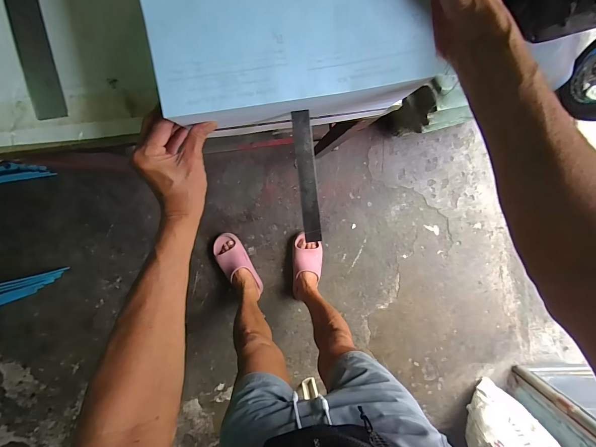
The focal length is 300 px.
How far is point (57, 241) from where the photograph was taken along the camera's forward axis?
1199 millimetres

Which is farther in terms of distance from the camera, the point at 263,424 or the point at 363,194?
the point at 363,194

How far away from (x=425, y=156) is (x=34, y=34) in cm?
121.1

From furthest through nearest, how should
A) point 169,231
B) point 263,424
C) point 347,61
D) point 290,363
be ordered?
point 290,363, point 263,424, point 169,231, point 347,61

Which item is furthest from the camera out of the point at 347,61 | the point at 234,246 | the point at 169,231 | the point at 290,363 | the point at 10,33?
the point at 290,363

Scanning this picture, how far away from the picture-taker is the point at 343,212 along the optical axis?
48.86 inches

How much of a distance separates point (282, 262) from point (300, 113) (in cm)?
94.5

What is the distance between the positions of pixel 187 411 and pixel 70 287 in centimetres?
73.1

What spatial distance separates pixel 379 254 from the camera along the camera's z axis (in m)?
1.274

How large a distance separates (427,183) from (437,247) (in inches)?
11.17

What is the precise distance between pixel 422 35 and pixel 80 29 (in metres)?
0.421

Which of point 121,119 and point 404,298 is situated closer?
point 121,119

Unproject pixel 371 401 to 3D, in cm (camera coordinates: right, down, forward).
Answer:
(13.3, 32.2, 53.7)

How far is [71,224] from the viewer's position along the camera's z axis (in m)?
1.203

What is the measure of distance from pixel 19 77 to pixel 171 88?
267mm

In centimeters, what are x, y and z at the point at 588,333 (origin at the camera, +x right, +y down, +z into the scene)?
(22.2, 8.5, 22.8)

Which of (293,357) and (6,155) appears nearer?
(6,155)

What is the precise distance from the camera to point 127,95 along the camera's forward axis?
399mm

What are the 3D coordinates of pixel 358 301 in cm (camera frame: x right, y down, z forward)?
(26.5, 34.3, 129.9)

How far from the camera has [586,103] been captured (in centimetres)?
157.1

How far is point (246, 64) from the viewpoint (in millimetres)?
297

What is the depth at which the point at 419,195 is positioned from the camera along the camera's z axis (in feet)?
4.110

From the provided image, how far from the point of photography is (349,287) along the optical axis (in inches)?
50.65
